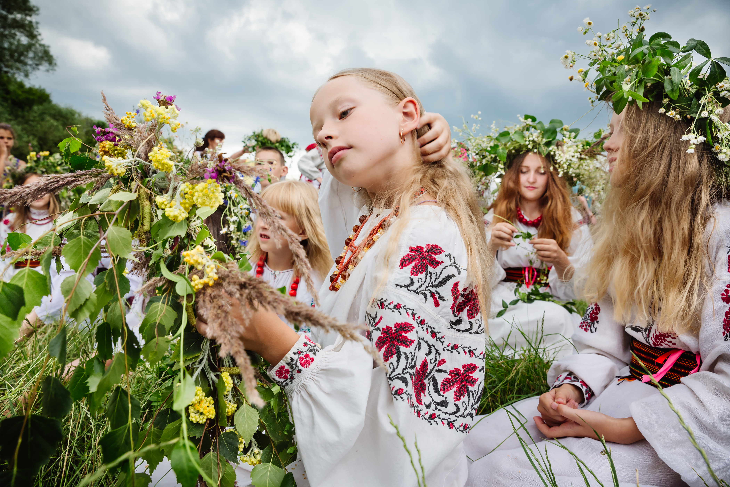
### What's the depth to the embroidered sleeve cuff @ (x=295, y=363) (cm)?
68.9 cm

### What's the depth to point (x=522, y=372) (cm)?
121.3 cm

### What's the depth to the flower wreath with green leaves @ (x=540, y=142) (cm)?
177.0 cm

